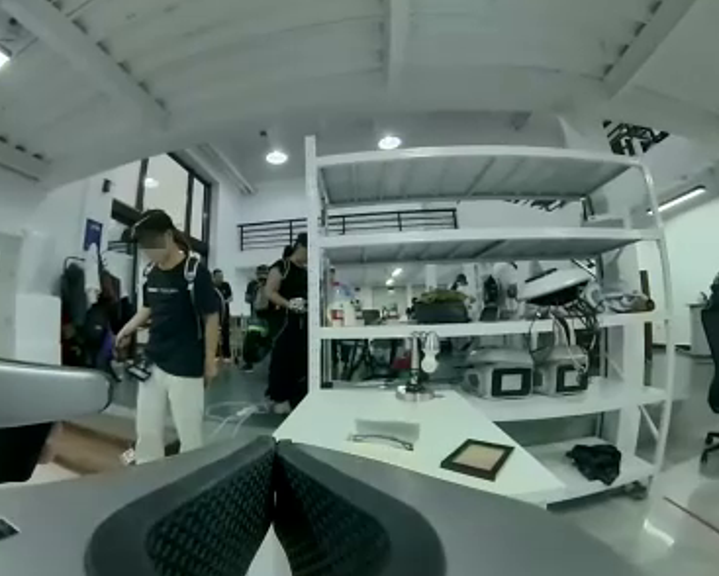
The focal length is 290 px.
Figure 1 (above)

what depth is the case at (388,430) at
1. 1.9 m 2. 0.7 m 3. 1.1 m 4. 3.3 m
2
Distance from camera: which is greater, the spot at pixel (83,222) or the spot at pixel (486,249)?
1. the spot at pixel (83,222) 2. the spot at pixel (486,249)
1
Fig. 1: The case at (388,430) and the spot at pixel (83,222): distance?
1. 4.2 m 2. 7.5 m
1
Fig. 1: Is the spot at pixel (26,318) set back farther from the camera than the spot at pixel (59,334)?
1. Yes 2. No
2
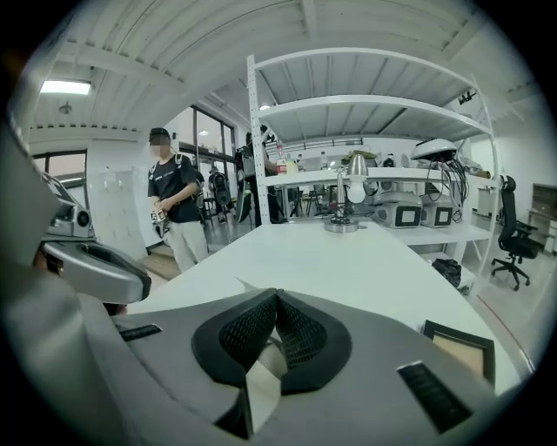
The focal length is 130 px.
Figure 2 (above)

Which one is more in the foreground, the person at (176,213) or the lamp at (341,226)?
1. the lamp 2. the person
1
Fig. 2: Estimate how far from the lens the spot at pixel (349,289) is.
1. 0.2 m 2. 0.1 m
1
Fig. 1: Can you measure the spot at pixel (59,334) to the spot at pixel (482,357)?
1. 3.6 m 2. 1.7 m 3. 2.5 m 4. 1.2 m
1
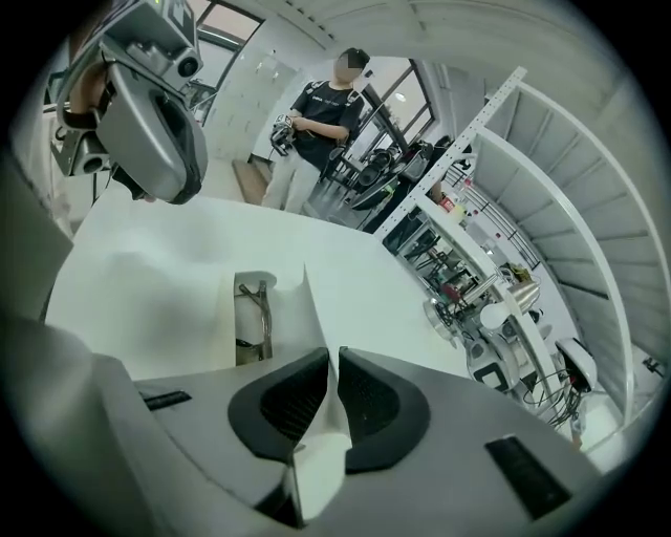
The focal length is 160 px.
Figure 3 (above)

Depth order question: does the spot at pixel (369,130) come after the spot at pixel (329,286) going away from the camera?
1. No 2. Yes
2
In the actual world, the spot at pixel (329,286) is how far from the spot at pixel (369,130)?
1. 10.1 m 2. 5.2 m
2
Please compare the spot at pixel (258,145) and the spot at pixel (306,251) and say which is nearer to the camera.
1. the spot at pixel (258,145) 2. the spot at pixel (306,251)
2
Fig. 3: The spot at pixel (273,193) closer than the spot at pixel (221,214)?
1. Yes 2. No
2
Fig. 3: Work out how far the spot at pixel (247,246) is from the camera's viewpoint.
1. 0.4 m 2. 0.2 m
2
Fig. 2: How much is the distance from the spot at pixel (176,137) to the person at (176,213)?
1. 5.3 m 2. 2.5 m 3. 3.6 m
3
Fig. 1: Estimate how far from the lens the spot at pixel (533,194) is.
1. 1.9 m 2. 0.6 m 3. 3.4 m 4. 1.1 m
1
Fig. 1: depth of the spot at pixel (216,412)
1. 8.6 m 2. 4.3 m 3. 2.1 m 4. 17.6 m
3
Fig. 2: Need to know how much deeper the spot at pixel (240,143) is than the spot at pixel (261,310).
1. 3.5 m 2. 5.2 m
2
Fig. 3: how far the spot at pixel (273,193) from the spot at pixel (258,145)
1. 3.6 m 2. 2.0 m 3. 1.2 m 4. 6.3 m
2
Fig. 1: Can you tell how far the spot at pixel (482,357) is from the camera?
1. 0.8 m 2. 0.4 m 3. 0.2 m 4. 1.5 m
4
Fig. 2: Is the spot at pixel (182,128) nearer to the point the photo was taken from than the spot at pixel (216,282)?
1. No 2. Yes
1
